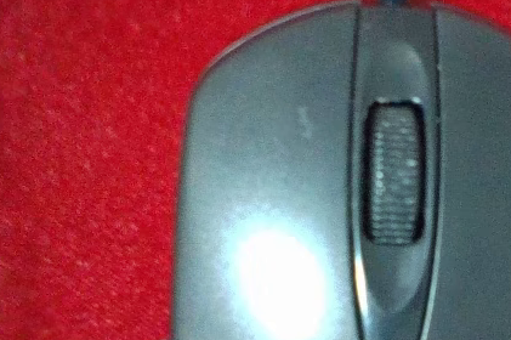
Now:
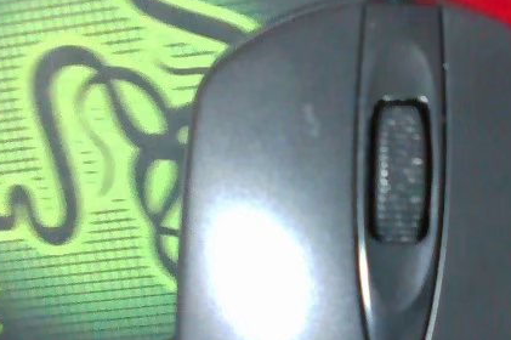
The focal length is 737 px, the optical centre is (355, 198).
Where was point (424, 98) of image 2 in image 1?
moved
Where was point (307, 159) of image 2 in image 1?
moved
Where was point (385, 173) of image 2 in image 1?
moved
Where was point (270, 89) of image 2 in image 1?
moved
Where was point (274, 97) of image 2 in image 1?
moved
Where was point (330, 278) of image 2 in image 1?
moved
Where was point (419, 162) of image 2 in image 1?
moved
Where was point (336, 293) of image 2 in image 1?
moved
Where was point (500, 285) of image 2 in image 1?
moved
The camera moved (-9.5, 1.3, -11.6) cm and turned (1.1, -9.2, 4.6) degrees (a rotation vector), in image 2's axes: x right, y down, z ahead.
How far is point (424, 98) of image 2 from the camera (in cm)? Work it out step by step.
In image 1: it moved, so can't triangulate
Depth: about 9.9 cm
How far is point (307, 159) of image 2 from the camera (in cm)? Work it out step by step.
In image 1: it moved, so can't triangulate
Depth: about 9.7 cm
